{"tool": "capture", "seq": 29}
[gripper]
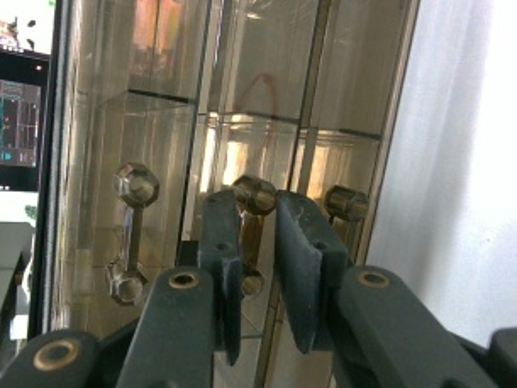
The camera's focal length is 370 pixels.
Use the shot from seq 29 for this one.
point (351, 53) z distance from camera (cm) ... 11.9
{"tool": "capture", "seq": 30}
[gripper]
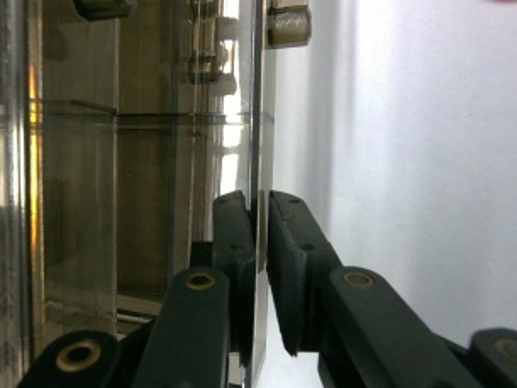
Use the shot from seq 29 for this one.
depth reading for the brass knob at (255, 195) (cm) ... 9.6
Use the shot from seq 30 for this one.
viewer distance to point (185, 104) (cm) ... 15.3
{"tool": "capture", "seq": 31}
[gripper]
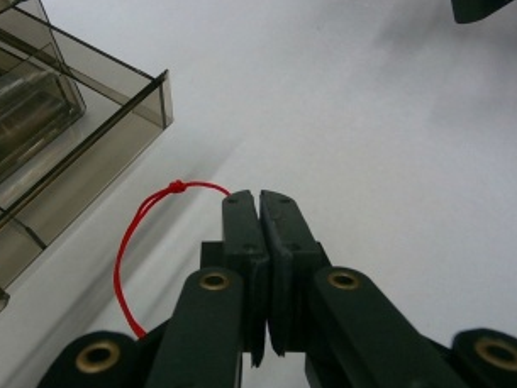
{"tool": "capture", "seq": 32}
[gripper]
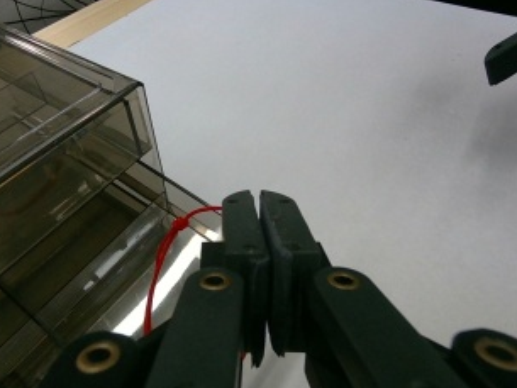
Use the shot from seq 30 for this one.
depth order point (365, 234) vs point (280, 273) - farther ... point (365, 234)
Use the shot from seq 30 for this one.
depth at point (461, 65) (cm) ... 14.2
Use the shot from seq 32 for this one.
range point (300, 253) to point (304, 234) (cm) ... 0.8
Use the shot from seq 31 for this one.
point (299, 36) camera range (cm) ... 27.2
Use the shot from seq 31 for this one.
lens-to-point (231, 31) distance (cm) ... 27.1
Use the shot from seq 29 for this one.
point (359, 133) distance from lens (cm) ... 12.6
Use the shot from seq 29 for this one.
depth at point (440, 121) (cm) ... 11.8
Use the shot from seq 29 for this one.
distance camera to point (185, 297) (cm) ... 6.4
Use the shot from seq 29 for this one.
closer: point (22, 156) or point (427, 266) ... point (427, 266)
